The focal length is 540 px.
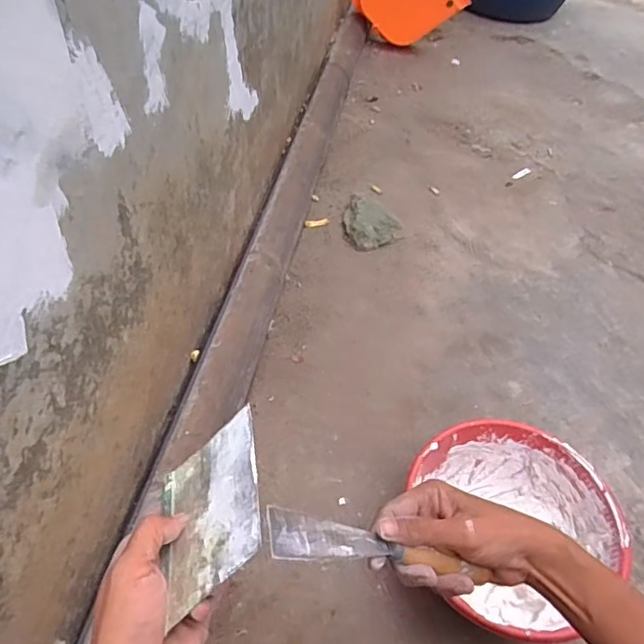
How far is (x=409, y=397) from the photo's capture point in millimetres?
851

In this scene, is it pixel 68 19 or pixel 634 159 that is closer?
pixel 68 19

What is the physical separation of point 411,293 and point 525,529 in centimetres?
66.7

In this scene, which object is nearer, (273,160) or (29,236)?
(29,236)

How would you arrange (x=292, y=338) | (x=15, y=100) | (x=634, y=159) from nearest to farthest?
(x=15, y=100), (x=292, y=338), (x=634, y=159)

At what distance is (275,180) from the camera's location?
1090mm

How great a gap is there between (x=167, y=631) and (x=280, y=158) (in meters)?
0.997

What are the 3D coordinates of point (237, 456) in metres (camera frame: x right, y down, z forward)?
(-0.053, 0.085, 0.344)

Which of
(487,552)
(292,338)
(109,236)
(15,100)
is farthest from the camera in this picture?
(292,338)

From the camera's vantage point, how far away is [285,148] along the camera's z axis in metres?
1.181

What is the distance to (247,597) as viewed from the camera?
0.661 metres

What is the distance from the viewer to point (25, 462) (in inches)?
16.39

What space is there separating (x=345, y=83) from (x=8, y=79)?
48.26 inches

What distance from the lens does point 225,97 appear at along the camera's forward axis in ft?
2.380

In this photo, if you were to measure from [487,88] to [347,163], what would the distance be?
644mm

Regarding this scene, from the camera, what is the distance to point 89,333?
478mm

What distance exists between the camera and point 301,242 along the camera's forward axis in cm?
108.5

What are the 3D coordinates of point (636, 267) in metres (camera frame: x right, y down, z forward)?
(0.644, -0.112, 1.114)

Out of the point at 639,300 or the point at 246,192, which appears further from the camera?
the point at 639,300

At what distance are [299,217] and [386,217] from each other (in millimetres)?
179

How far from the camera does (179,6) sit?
1.747ft

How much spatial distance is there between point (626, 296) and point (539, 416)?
14.57 inches

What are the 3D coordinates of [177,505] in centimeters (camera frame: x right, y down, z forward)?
(-9.7, 12.3, 36.4)
